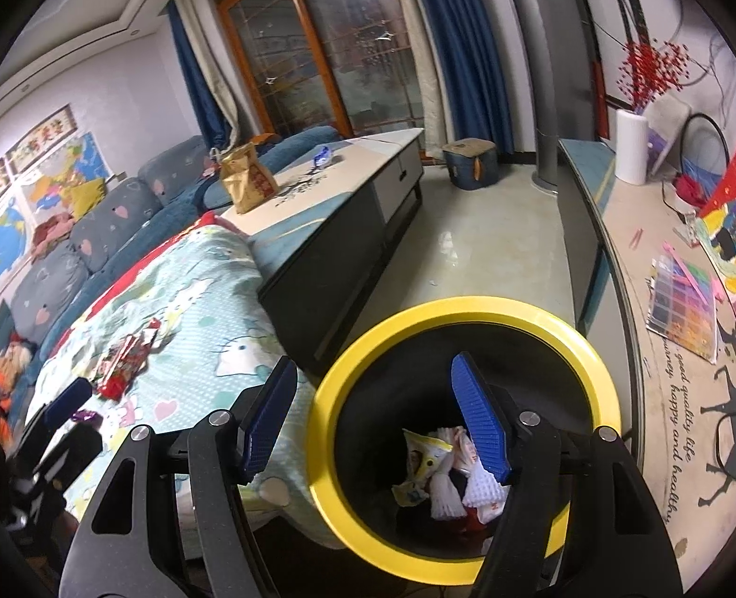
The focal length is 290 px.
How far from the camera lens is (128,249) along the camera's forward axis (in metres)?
1.588

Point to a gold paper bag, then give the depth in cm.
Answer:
[246,178], 97.0 cm

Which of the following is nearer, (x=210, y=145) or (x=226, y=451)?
(x=226, y=451)

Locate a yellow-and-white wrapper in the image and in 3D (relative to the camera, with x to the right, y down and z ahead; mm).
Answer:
(418, 463), at (67, 222, 342)

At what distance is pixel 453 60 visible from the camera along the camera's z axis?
125.4 cm

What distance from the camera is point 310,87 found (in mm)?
1996

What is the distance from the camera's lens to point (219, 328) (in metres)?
0.290

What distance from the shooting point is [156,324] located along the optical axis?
29.6 cm

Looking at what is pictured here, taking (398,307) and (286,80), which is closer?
(398,307)

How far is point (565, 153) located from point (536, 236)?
18.53 inches

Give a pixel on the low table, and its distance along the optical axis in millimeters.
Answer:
[352,157], 1169 millimeters

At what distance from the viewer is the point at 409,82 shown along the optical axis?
175.1cm

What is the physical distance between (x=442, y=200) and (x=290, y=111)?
184.0cm

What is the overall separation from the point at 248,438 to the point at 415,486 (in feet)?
1.128

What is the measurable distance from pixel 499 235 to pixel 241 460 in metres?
1.313

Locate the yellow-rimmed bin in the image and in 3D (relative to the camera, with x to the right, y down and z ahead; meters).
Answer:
[465,317], at (0.102, 0.020, 0.292)

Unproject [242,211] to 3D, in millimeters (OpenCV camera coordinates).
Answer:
(-500, -345, 1045)

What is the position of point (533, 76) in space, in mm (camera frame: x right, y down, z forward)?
(848, -1135, 972)

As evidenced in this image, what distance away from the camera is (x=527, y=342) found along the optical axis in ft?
0.865

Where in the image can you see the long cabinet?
(672, 369)

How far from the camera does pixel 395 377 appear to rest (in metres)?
0.319

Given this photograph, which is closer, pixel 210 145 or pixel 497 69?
pixel 497 69
